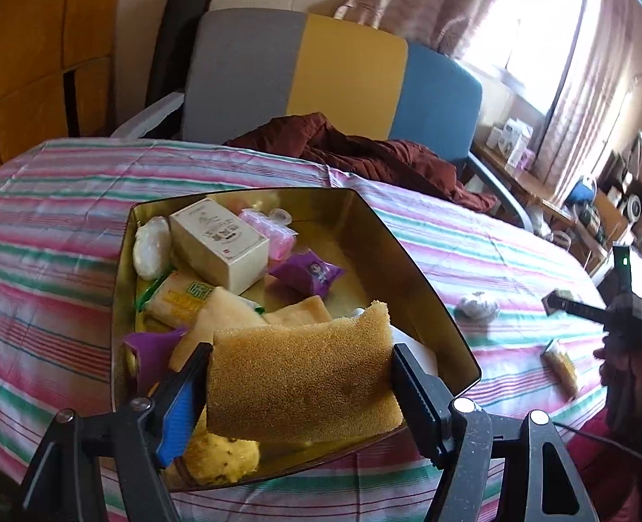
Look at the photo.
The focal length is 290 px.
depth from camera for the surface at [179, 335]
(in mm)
About 188 mm.
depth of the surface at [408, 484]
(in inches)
About 6.8 in.
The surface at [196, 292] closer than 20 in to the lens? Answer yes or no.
Yes.
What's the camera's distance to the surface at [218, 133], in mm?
About 904 mm.
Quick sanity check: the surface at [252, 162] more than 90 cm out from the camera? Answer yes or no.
No.
